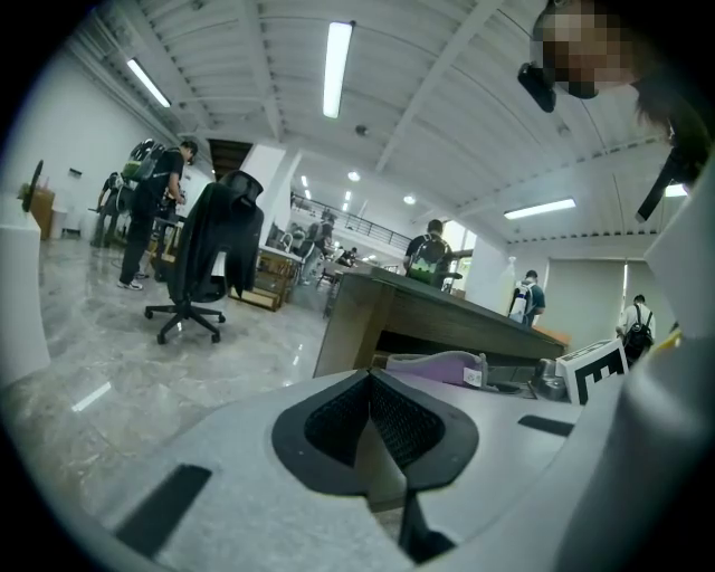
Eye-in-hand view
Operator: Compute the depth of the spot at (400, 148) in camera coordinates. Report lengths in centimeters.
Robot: approximately 214.8 cm
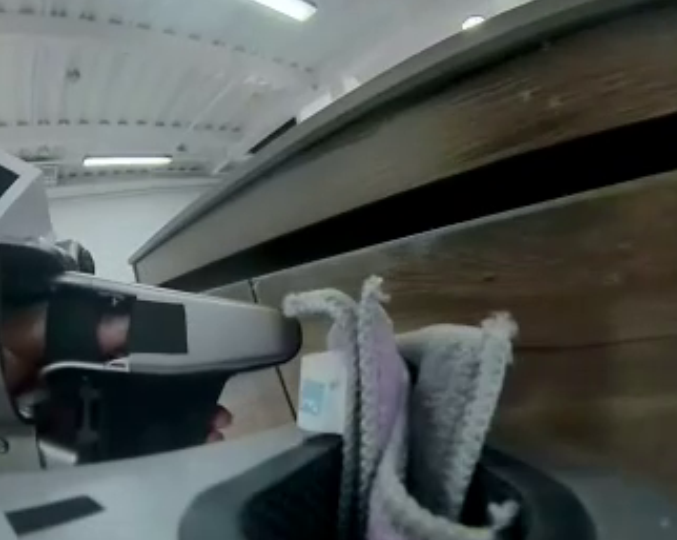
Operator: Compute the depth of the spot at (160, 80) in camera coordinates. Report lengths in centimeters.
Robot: approximately 287.0 cm
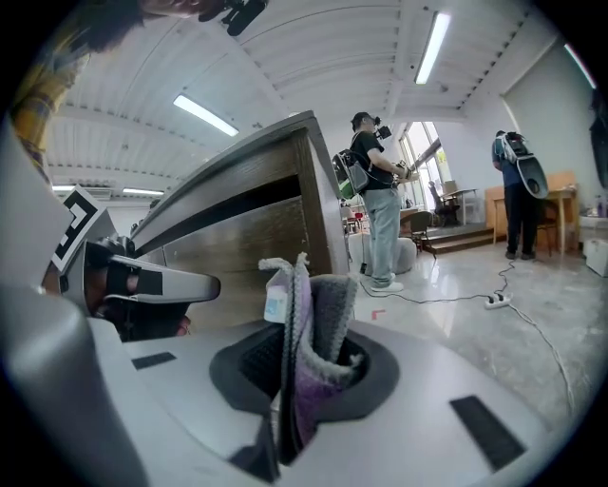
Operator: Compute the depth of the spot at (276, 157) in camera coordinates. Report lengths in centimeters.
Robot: approximately 14.4 cm
